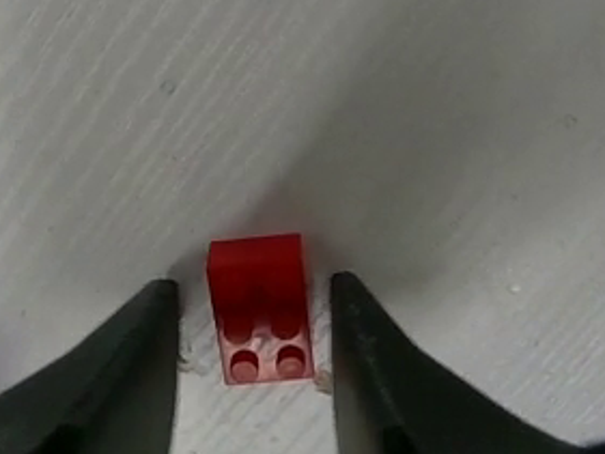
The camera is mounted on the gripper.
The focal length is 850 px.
Q1. For this image, determine the depth of point (343, 356).
1) 0.218 m
2) 0.120 m
A1. 2

Q2. For this image, determine the depth of point (209, 356).
1) 0.158 m
2) 0.069 m
3) 0.105 m
4) 0.046 m
A2. 1

Q3. For this image, determine the depth of point (97, 20).
1) 0.085 m
2) 0.130 m
3) 0.200 m
A3. 2

Q4. For this image, determine the depth of point (584, 334).
1) 0.084 m
2) 0.157 m
A4. 2

Q5. For this image, determine the depth of point (502, 418).
1) 0.050 m
2) 0.087 m
A5. 2

Q6. For this image, determine the depth of point (16, 168).
1) 0.141 m
2) 0.068 m
3) 0.292 m
4) 0.033 m
A6. 1

Q7. camera to point (22, 321) distance pls
1) 0.316 m
2) 0.154 m
A7. 2

Q8. Judging from the image, how far is point (584, 334) from point (209, 356)?
1) 0.069 m
2) 0.045 m
3) 0.104 m
A8. 1

